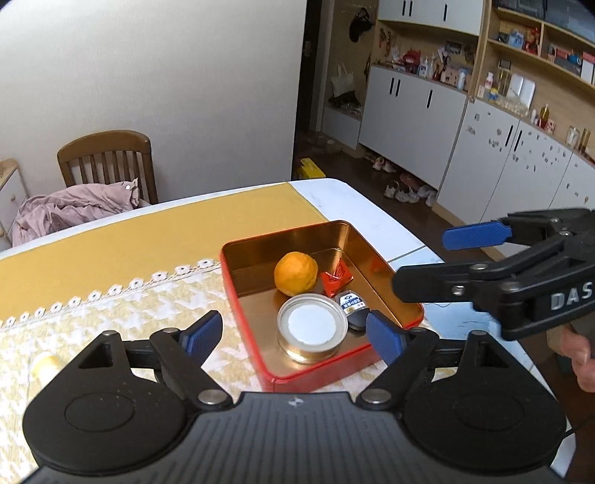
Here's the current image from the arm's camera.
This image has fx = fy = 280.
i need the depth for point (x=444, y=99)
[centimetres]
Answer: 159.6 centimetres.
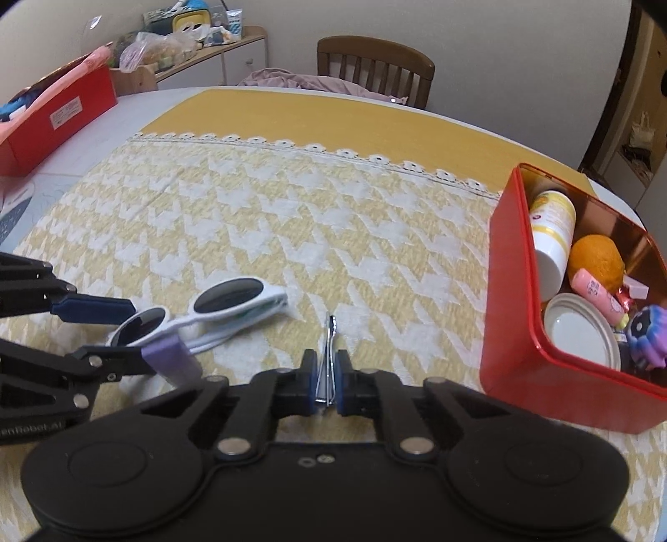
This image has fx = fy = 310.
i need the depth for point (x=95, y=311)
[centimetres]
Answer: 14.9 centimetres.
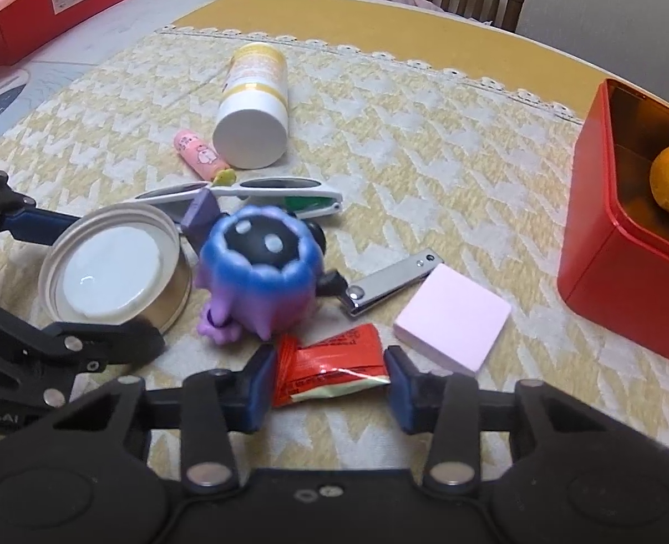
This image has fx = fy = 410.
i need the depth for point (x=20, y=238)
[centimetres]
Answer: 16.6 centimetres.
